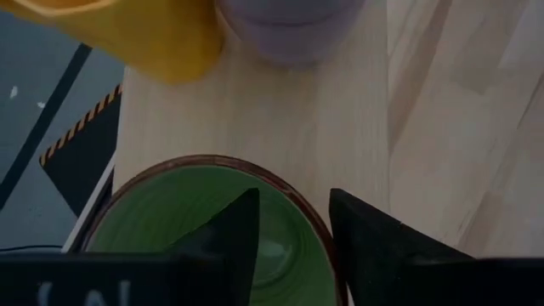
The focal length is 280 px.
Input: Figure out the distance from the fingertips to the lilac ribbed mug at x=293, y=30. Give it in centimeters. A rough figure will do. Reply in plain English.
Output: The Euclidean distance from the gripper fingertips to the lilac ribbed mug at x=293, y=30 is 8 cm.
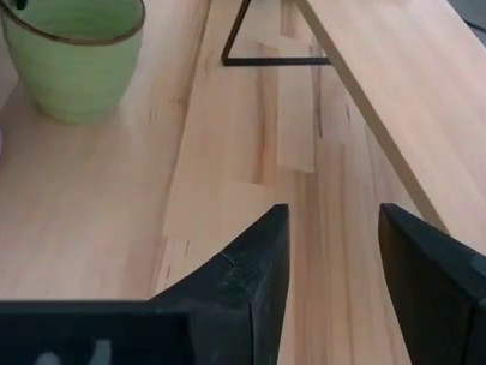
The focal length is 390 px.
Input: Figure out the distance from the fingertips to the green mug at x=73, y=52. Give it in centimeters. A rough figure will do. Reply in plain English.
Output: The Euclidean distance from the gripper fingertips to the green mug at x=73, y=52 is 23 cm.
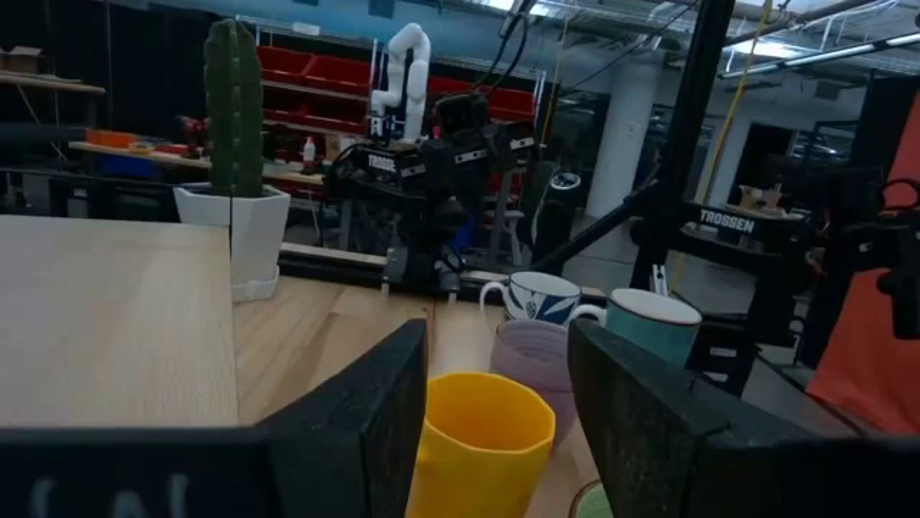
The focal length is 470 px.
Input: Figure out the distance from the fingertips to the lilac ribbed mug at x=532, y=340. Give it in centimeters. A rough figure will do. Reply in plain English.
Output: The Euclidean distance from the gripper fingertips to the lilac ribbed mug at x=532, y=340 is 32 cm.
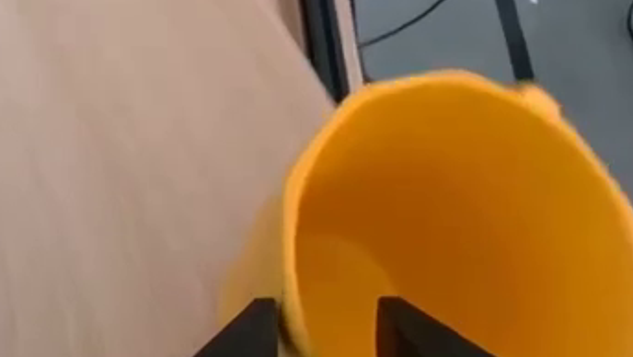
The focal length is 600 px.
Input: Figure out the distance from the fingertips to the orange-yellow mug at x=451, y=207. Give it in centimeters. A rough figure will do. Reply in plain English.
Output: The Euclidean distance from the gripper fingertips to the orange-yellow mug at x=451, y=207 is 7 cm.
